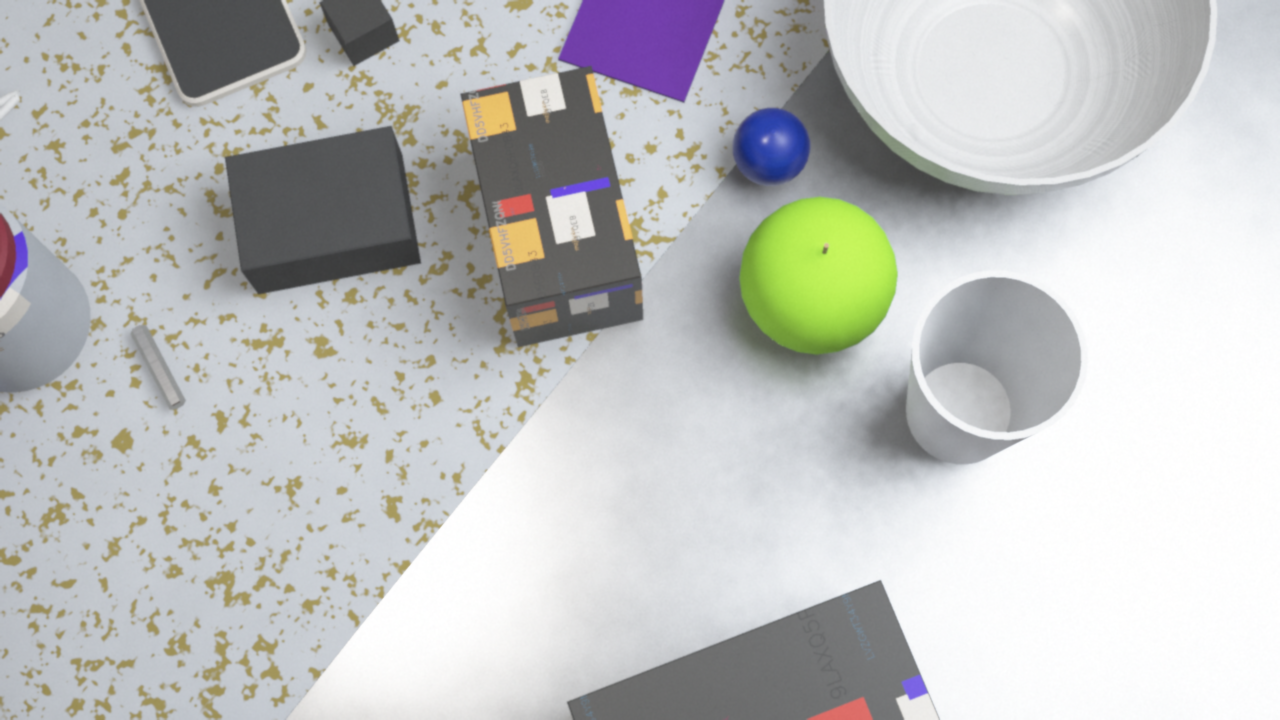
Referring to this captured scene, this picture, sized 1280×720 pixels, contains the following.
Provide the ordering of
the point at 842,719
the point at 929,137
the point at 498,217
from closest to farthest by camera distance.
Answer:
the point at 842,719, the point at 498,217, the point at 929,137

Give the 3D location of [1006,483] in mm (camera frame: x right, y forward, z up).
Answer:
(184, 874, -62)

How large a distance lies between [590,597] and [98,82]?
38.6 cm

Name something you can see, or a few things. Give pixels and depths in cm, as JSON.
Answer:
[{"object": "ball", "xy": [771, 146], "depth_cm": 88.1}, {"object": "cube", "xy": [360, 27], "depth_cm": 91.3}]

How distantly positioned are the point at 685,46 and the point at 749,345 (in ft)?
0.556

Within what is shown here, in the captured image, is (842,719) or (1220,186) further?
(1220,186)

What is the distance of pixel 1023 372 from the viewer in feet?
2.802

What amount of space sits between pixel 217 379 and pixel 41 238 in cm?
12.5

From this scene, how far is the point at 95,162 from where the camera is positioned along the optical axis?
3.036ft

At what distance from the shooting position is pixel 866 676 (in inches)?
31.07

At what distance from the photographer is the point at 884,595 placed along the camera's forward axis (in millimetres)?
799

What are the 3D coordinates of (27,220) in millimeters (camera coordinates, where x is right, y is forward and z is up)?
(-323, 917, 74)

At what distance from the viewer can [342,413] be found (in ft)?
2.909

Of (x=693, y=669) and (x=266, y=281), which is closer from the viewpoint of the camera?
(x=693, y=669)

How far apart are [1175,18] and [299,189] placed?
17.87 inches

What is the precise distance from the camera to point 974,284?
2.609 feet

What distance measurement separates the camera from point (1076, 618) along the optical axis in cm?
85.6

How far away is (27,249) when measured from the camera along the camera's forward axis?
0.809m
